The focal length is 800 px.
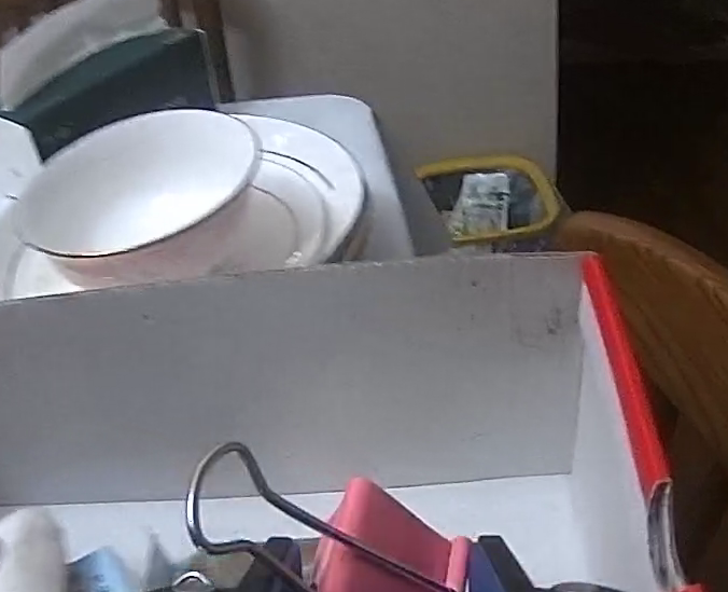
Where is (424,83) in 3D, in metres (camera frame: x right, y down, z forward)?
(0.098, -0.352, 1.297)

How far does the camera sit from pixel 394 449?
0.293 m

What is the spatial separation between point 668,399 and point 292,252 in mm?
192

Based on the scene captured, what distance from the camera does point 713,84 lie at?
85.56 inches

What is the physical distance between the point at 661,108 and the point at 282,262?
1981mm

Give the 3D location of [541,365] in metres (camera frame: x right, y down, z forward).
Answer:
(0.059, 0.023, 0.265)

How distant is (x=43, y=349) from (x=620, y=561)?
20.0 centimetres

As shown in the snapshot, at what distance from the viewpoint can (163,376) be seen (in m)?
0.272

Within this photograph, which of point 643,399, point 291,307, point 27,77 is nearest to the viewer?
point 643,399

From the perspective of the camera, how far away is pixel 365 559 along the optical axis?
0.139m

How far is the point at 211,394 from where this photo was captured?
276 millimetres

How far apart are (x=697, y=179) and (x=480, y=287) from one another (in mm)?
1757

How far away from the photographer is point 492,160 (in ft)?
4.477

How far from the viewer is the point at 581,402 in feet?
0.895

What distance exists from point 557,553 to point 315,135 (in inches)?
10.15

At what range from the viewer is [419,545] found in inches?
5.84

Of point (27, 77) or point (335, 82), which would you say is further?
point (335, 82)

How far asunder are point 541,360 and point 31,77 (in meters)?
0.385

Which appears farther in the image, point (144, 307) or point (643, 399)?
point (144, 307)

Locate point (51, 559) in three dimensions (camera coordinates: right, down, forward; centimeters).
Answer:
(-10.3, 8.3, 23.7)

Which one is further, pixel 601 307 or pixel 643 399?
pixel 601 307

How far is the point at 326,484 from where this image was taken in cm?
30.7

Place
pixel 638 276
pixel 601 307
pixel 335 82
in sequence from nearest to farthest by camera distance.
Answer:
pixel 601 307
pixel 638 276
pixel 335 82
